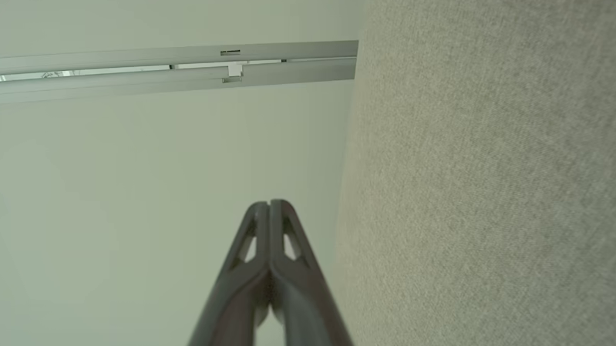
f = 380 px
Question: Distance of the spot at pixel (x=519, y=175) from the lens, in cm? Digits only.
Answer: 18.2

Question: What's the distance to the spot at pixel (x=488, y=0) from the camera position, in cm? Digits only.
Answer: 19.5

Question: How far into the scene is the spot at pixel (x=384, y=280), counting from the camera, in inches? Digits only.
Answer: 13.0

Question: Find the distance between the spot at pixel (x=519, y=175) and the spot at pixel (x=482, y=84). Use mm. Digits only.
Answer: 50

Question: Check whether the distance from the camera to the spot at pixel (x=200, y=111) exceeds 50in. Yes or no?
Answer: no

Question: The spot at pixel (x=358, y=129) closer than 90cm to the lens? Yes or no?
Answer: yes

